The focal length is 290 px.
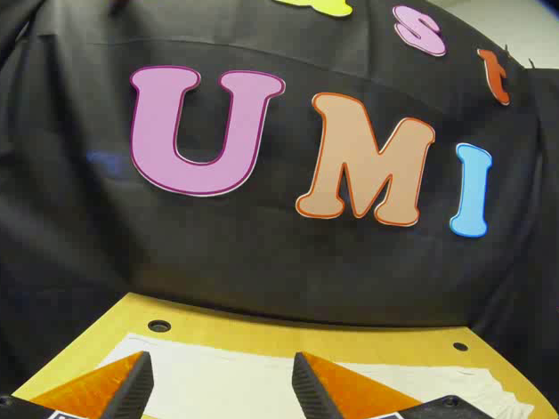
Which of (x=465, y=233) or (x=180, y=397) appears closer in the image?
(x=180, y=397)

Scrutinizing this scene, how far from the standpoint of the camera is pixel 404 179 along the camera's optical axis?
0.61m

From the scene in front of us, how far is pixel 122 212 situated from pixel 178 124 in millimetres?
253

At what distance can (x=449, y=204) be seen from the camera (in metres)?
0.62

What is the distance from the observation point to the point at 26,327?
0.45 m

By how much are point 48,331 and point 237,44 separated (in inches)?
36.01

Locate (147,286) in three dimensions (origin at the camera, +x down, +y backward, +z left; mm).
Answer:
(216, -620, 321)

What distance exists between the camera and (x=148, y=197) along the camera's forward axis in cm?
56.0

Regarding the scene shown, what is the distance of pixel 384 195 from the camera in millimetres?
617

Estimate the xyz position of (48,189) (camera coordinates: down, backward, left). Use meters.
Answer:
(-0.065, -0.495, 0.522)

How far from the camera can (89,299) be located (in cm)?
57.3

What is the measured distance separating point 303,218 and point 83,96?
0.58 m

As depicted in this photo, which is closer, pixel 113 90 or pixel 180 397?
pixel 180 397

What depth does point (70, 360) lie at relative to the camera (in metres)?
0.32

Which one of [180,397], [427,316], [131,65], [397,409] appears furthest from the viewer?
[427,316]

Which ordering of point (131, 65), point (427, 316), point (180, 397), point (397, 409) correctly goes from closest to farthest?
point (397, 409)
point (180, 397)
point (131, 65)
point (427, 316)

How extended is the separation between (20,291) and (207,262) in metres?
0.50

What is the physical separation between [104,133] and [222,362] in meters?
0.59

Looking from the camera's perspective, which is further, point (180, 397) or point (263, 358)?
point (263, 358)

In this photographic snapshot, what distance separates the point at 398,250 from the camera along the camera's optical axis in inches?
24.98

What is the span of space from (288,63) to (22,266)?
0.81m

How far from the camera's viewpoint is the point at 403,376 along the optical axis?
49.1 cm

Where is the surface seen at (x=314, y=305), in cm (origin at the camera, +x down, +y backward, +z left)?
(26.9, -67.2, -9.5)
